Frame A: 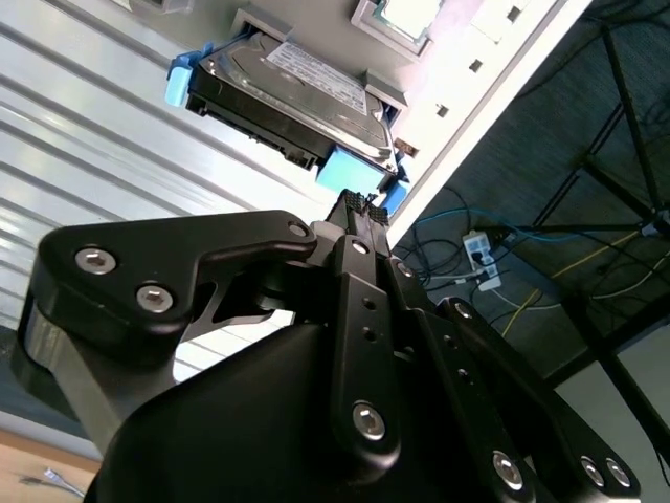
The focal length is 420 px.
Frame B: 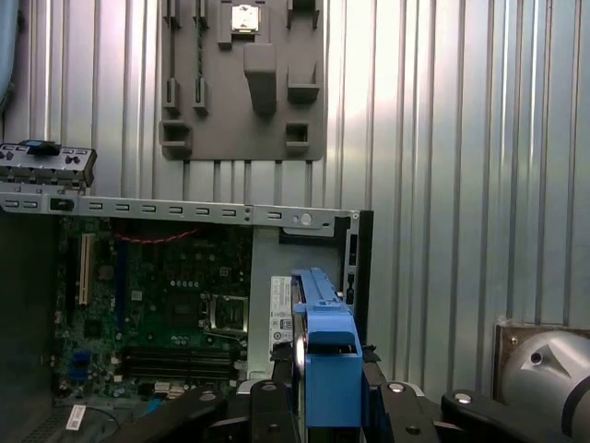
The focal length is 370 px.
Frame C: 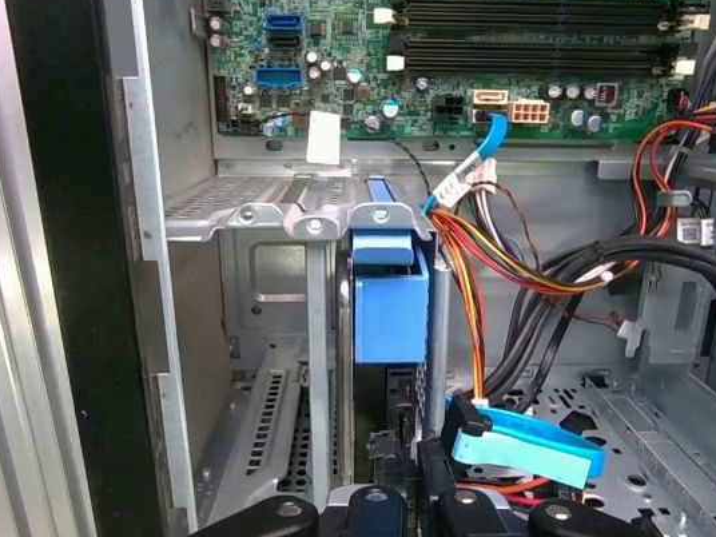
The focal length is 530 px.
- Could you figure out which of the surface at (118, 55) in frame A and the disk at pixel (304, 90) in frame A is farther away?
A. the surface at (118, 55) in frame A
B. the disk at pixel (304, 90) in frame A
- A
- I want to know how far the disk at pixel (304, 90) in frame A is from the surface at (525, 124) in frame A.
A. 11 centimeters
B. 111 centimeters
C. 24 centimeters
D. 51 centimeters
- B
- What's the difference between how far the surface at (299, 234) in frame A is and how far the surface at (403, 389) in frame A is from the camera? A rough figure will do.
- 3 centimeters
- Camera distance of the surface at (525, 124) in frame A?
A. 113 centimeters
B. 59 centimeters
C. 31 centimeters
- A
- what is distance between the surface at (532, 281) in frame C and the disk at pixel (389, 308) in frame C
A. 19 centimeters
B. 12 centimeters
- B
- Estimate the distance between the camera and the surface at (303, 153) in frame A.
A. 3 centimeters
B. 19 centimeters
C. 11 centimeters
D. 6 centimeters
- B
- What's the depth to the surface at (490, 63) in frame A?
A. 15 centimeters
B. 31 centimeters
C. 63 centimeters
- B
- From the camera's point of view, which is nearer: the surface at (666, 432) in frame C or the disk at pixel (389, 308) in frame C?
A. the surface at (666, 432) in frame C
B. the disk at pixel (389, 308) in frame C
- B
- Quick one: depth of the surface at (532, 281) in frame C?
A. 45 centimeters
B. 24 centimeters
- B
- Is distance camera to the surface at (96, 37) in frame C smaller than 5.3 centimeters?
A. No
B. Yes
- A
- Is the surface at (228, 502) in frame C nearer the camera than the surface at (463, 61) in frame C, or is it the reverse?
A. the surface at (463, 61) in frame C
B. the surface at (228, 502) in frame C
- B
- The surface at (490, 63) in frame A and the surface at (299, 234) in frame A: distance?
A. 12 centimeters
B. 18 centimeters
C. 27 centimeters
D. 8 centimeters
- C
